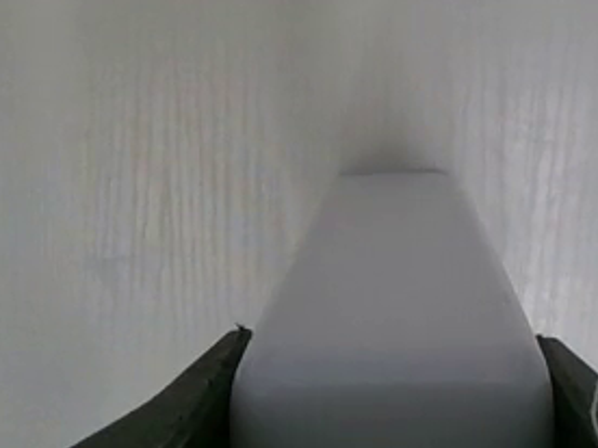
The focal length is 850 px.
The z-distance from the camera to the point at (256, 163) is 27.3 centimeters.
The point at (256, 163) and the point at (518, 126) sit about 8.4 centimeters from each other.
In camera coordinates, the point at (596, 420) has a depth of 9.8 centimeters.
